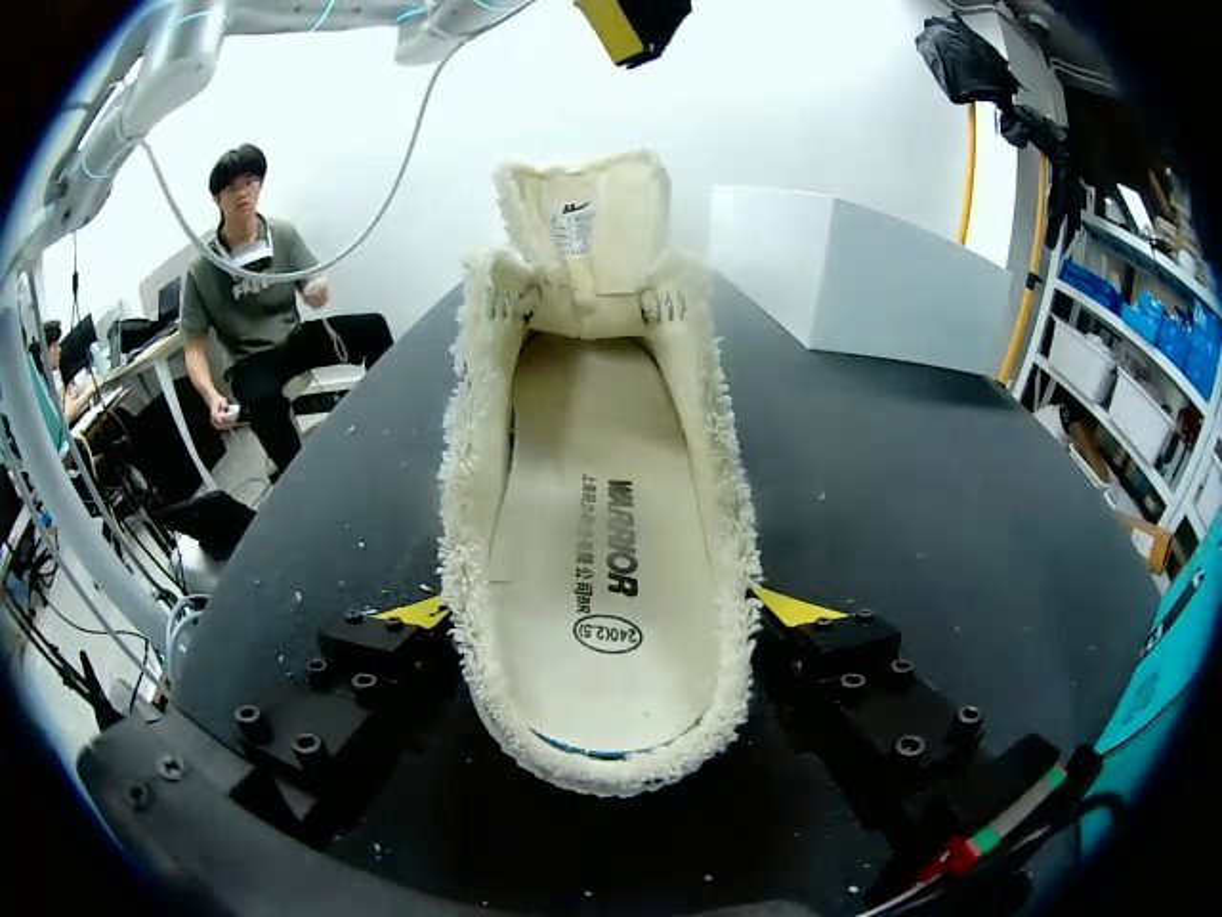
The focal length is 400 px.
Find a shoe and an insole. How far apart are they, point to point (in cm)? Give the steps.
Shoe: pixel (600, 558), depth ≈ 11.2 cm
Insole: pixel (604, 621), depth ≈ 9.6 cm
Gap in the image plane ≈ 1.3 cm
Depth gap = 11.2 − 9.6 = 1.6 cm
Total distance = √(gap in the image plane² + depth gap²) = √(1.3² + 1.6²) = 2.1 cm
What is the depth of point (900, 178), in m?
0.997
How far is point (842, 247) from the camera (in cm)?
26.6
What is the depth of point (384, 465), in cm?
18.8
